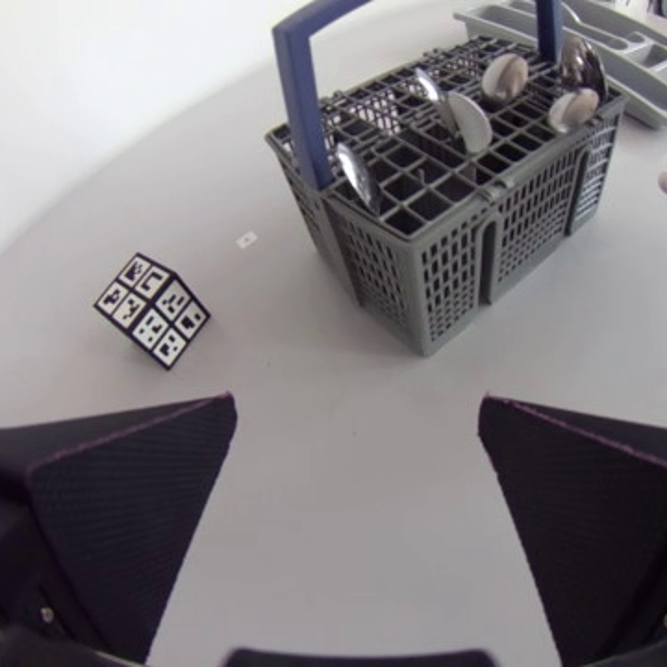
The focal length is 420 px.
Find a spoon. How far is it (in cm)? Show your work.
Pixel: (358, 175)
Opposite edges: (337, 144), (379, 207)
Size in the image = √((379 - 337)² + (207 - 144)²) = 76 px
Physical size ≈ 3.5 cm
Depth = focal length × physical size / size in the image = 420 × 3.5 / 76 = 19.3 cm
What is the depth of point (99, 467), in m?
0.052
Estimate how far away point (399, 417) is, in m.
0.259
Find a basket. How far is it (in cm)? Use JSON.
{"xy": [480, 212], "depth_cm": 20.2}
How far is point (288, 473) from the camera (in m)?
0.251
